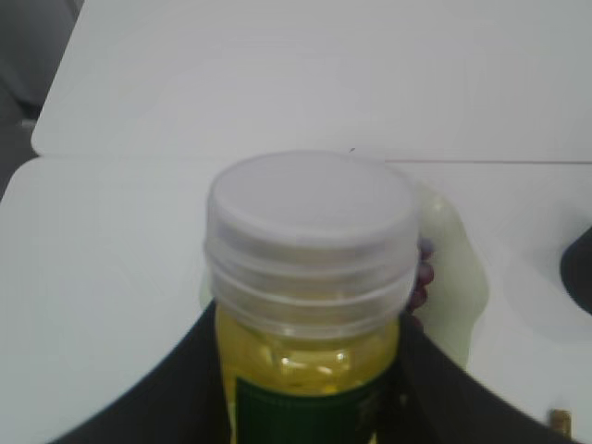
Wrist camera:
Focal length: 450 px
The depth at the surface at column 502, row 126 is 0.52 m.
The surface at column 542, row 265 sits 0.42 m from the camera.
The surface at column 227, row 149 lies at roughly 0.51 m from the camera.
By my estimate, the surface at column 436, row 123 is 0.53 m from the camera.
From the viewpoint of this photo, the surface at column 191, row 121 is 0.54 m away.
Between the surface at column 448, row 261 and the surface at column 75, row 64, the one that lies farther from the camera is the surface at column 75, row 64.
